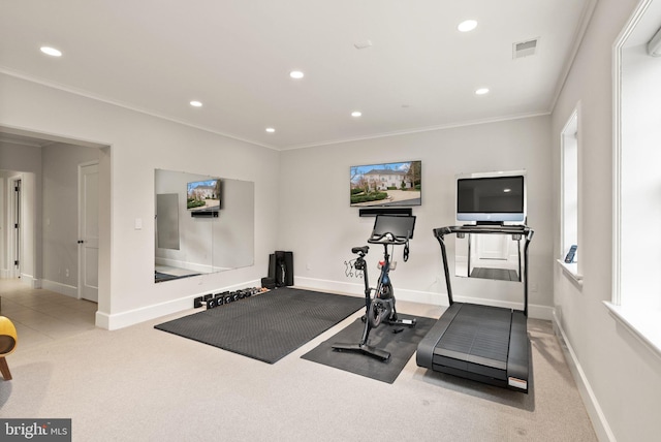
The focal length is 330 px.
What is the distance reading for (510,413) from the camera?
221 centimetres

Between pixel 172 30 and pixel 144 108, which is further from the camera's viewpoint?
pixel 144 108

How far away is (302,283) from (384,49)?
443 cm

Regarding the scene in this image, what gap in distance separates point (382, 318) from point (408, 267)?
175 centimetres

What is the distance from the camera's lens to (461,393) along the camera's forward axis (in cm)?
246

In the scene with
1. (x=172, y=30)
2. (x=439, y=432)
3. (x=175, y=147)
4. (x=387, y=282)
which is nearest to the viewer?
(x=439, y=432)

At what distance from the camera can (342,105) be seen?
400cm

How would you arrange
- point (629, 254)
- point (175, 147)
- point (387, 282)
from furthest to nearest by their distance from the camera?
point (175, 147) > point (387, 282) > point (629, 254)

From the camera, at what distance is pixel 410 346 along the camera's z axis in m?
3.32

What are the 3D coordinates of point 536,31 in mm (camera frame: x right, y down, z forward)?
(1531, -1408, 2416)

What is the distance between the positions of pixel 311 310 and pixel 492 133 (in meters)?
3.51

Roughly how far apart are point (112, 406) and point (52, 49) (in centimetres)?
283

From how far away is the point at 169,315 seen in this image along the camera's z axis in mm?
4332

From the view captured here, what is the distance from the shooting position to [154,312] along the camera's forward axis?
4.22 meters

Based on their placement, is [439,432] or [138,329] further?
[138,329]

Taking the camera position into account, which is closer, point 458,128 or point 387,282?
point 387,282

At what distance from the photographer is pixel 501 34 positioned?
2461 mm

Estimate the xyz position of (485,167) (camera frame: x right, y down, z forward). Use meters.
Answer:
(2.19, -0.75, 4.57)

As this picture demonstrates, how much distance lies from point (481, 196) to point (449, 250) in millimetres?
960

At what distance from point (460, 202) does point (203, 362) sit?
350 centimetres

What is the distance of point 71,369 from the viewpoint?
2.80 metres

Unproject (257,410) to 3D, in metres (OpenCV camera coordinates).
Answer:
(-0.50, 1.31, 2.24)

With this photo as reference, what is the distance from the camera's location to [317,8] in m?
2.14
